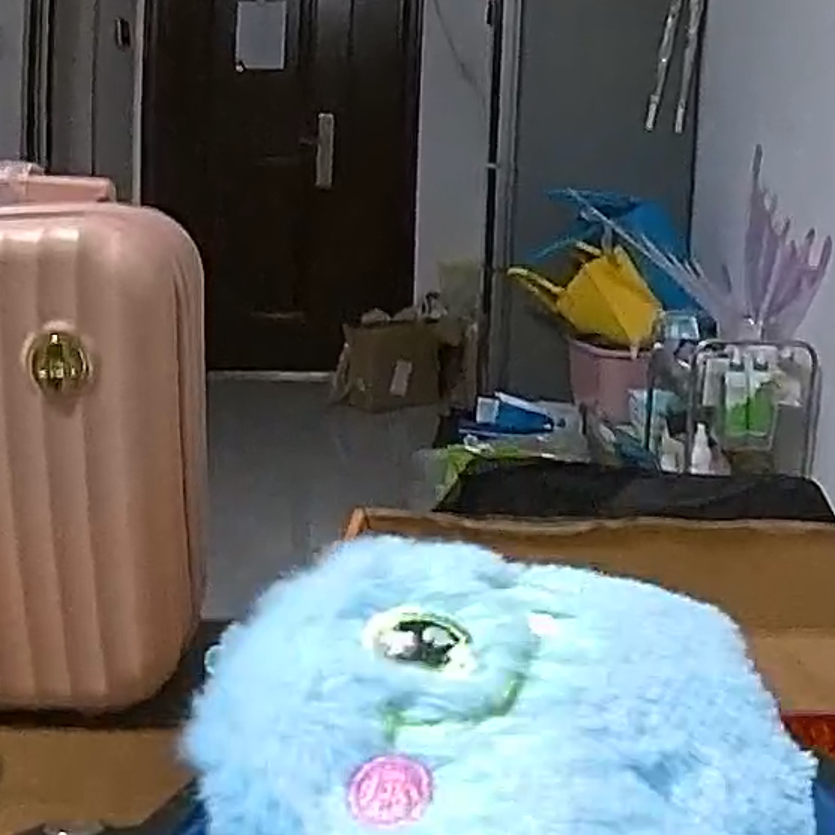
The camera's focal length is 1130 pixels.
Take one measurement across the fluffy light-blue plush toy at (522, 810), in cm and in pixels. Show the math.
Actual size ≈ 6.8 cm
Edges: (204, 810), (811, 810)
Apparent size = 811 - 204 = 607 px
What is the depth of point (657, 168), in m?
3.003
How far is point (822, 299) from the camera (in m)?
2.082
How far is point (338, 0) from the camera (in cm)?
434.8
